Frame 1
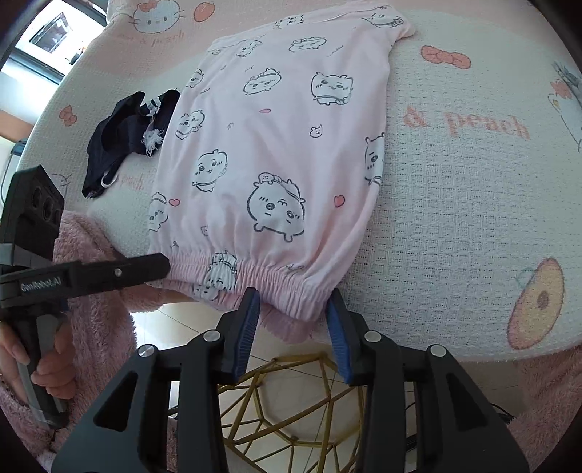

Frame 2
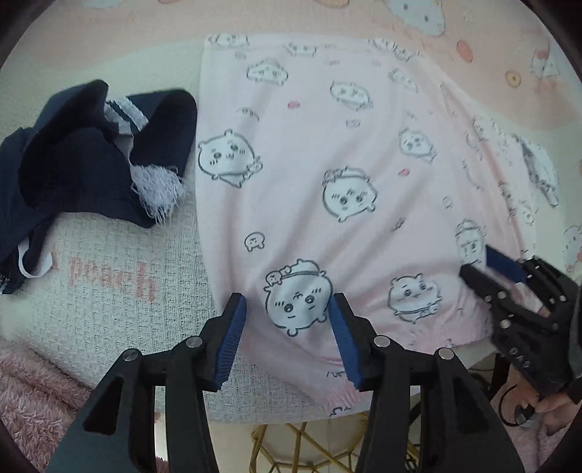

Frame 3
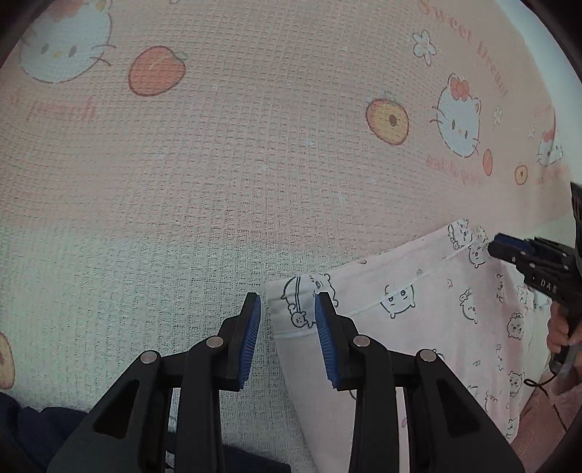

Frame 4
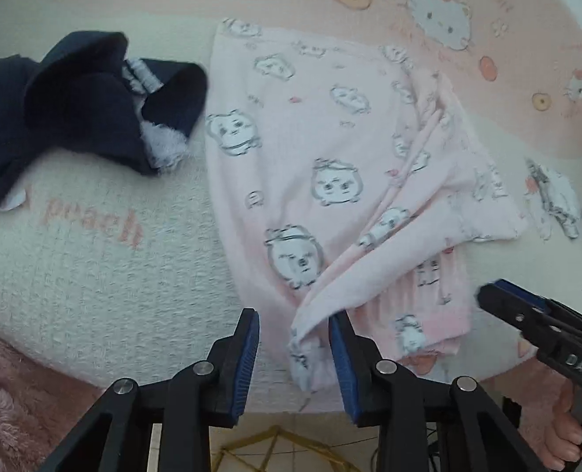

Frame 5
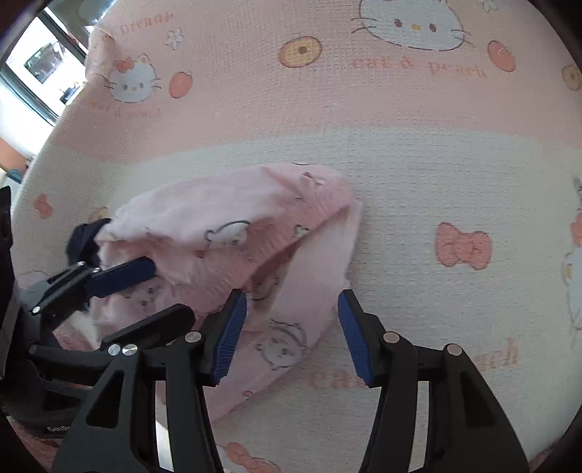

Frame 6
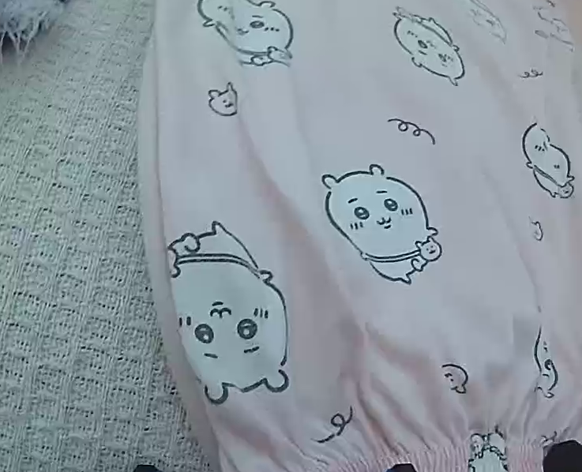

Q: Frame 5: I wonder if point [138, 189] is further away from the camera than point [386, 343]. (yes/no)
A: Yes.
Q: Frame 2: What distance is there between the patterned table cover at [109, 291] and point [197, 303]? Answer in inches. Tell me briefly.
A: The distance is about 2.9 in.
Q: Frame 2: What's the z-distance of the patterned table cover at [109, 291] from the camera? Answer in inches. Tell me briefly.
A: The patterned table cover at [109, 291] sits about 5.0 in away.
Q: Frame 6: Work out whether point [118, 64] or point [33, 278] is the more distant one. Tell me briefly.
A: Looks like point [118, 64].
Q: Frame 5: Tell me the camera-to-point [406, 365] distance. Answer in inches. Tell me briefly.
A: It's roughly 2.4 in from the lens.
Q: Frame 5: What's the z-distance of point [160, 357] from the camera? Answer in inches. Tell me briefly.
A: 2.6 in.
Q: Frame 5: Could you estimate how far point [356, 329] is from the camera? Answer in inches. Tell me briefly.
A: Point [356, 329] sits about 3.4 in away.
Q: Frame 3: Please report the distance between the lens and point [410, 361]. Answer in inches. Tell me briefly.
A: About 2.7 in from the camera.
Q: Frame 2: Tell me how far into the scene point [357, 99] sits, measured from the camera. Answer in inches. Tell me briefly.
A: Approximately 6.9 in.
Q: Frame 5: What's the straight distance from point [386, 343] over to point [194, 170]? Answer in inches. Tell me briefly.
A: I get 10.6 in.
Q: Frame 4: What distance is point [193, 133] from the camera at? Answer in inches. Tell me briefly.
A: It's 7.5 in away.
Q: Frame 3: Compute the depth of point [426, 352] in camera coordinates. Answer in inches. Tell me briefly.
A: Somewhere near 2.6 in.
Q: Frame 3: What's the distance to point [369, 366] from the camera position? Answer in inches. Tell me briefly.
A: Approximately 2.4 in.
